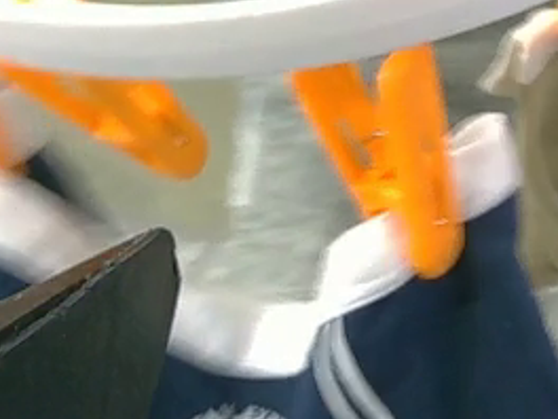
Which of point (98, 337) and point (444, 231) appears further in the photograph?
point (444, 231)

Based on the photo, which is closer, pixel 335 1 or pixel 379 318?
pixel 335 1

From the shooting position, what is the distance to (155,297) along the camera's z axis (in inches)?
5.77

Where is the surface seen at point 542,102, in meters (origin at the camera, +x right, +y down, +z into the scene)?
(0.066, -0.027, 0.201)

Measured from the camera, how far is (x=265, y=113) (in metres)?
0.659

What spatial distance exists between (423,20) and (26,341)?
0.075m

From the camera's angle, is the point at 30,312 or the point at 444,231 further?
the point at 444,231

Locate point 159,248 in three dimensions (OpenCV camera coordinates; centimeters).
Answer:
(-2.0, 0.6, 14.9)

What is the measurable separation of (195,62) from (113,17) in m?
0.016

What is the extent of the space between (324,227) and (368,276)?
429 mm

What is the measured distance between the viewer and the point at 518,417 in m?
0.188

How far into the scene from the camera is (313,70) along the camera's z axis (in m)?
0.149

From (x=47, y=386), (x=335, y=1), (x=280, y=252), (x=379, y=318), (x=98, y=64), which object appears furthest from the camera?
(x=280, y=252)

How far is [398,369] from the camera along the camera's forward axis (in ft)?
0.608

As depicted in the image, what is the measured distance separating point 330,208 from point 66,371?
0.499 meters

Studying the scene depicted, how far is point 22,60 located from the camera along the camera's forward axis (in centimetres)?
16.3

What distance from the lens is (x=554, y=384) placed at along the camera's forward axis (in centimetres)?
18.7

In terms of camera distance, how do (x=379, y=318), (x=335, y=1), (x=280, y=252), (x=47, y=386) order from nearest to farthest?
(x=47, y=386) → (x=335, y=1) → (x=379, y=318) → (x=280, y=252)

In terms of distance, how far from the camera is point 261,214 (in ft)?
2.051

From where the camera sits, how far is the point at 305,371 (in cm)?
19.7

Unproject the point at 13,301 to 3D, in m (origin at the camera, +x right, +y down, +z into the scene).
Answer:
(-0.034, 0.012, 0.117)

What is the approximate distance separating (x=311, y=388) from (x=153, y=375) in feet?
0.187

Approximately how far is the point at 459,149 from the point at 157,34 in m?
0.063
